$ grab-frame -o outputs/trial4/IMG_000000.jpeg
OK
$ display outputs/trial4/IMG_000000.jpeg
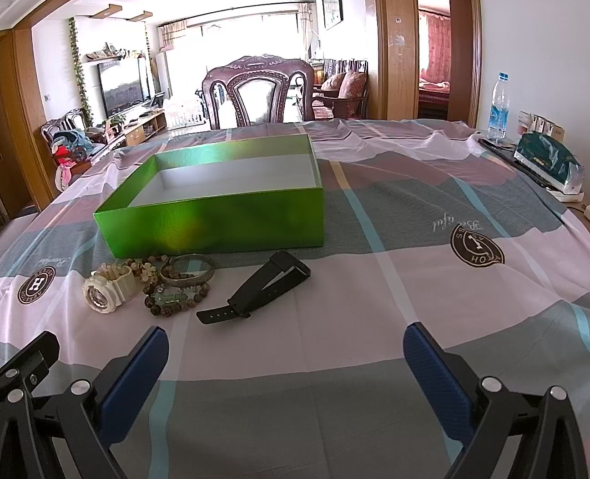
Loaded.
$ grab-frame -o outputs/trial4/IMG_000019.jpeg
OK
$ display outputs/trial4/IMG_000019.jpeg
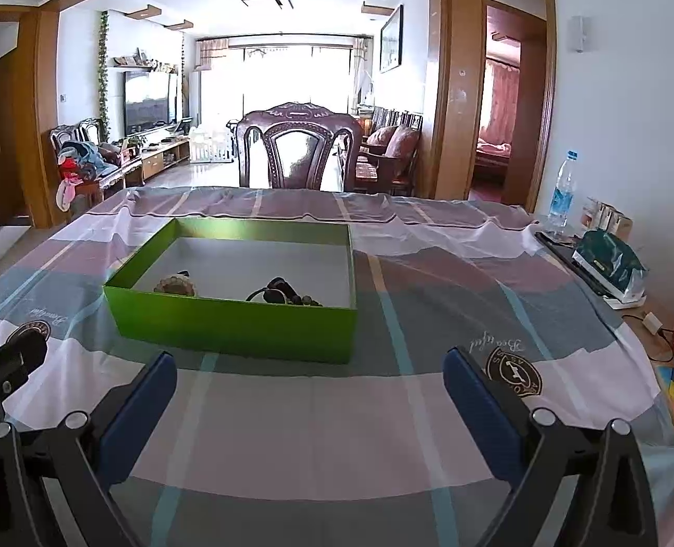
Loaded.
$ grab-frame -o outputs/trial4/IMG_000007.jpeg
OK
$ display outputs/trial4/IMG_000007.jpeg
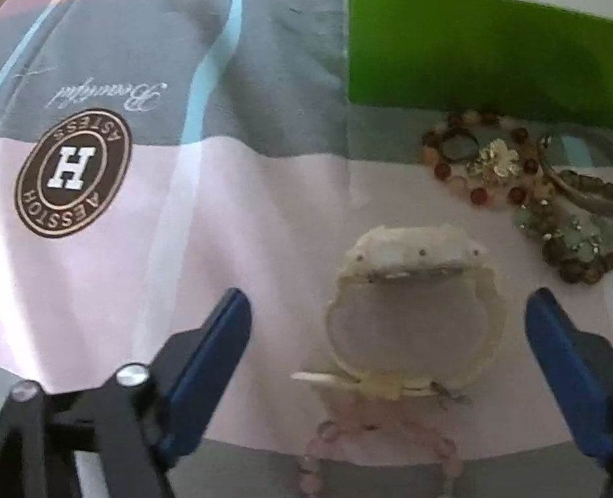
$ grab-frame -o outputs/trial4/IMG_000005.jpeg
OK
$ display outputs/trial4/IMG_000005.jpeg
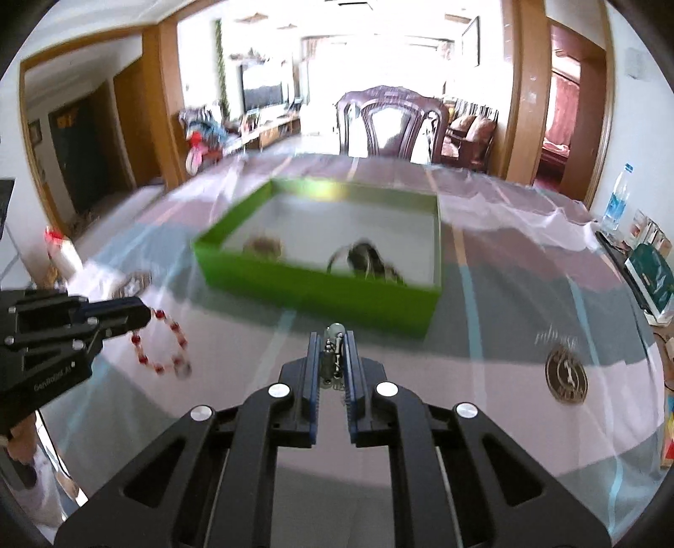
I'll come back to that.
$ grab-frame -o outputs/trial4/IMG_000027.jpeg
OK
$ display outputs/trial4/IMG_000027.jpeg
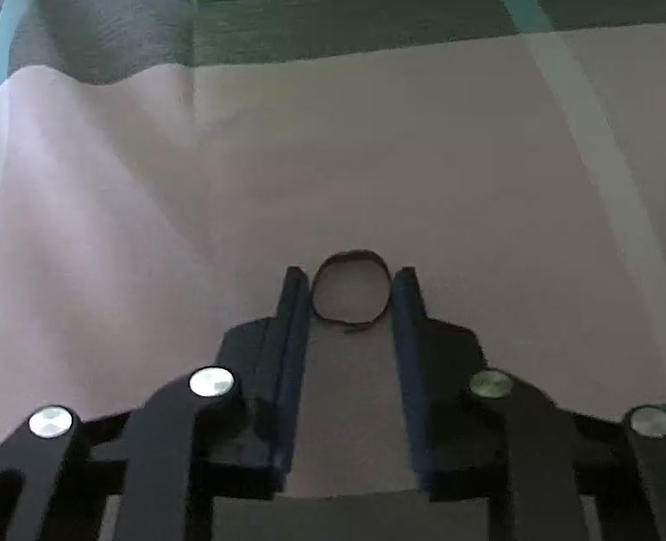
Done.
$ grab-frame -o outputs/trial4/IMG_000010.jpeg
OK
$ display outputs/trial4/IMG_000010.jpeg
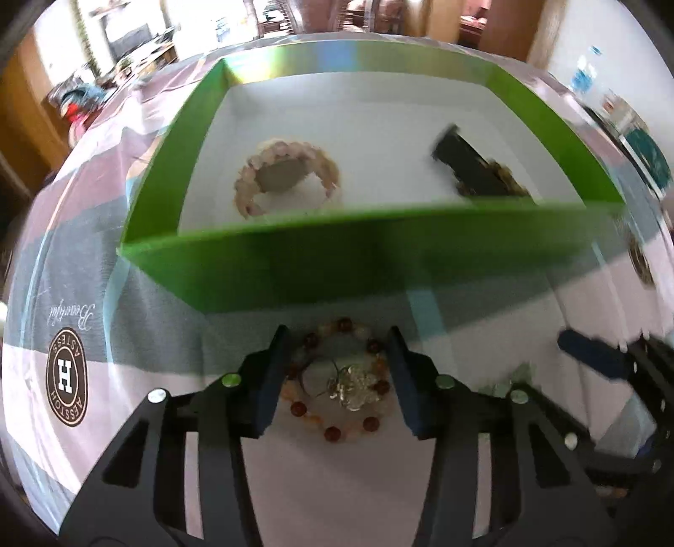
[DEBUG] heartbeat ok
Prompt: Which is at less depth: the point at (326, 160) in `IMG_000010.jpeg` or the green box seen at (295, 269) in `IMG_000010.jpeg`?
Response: The green box seen at (295, 269) in `IMG_000010.jpeg` is closer.

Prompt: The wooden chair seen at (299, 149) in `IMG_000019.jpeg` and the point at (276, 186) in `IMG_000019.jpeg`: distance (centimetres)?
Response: Estimated: 15.4 centimeters.

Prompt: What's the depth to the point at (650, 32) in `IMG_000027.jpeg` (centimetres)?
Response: It's about 16.6 centimeters away.

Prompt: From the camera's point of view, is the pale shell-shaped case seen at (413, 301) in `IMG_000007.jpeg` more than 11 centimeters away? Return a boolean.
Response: true

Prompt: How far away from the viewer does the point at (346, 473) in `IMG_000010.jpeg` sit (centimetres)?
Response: I'd say 9.6 centimeters.

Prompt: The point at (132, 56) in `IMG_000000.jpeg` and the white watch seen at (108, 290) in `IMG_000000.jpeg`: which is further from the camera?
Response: The farther one is the point at (132, 56) in `IMG_000000.jpeg`.

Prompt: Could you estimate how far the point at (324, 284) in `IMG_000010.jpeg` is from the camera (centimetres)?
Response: 11.2 centimeters, roughly.

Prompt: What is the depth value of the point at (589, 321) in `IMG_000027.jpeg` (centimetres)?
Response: The depth is 13.0 centimeters.

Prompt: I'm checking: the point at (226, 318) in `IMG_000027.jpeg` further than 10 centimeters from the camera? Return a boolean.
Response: true

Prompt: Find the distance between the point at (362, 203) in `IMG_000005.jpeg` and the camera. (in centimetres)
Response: 39.2 centimeters from the camera.

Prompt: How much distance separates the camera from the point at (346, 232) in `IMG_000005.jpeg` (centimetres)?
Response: Roughly 39.8 centimeters.

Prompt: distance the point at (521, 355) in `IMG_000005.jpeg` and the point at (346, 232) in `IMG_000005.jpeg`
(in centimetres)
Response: Best guess: 30.1 centimeters.

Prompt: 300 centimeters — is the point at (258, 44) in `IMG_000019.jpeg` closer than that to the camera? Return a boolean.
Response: false

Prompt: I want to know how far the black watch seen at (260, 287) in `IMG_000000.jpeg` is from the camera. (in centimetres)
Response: The black watch seen at (260, 287) in `IMG_000000.jpeg` sits about 23.9 centimeters away.

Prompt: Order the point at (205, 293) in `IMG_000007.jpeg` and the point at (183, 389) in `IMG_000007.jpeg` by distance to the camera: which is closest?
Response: The point at (183, 389) in `IMG_000007.jpeg`, by the look of it.

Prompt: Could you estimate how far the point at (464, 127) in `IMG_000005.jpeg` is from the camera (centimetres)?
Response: Its depth is about 245.7 centimeters.

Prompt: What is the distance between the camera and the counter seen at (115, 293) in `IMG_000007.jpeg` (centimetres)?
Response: 17.3 centimeters, roughly.

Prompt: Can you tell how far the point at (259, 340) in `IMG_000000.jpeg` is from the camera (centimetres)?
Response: Looks like 22.2 centimeters.

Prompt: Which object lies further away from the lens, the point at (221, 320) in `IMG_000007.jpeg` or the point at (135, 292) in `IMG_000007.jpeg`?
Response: The point at (135, 292) in `IMG_000007.jpeg` is more distant.

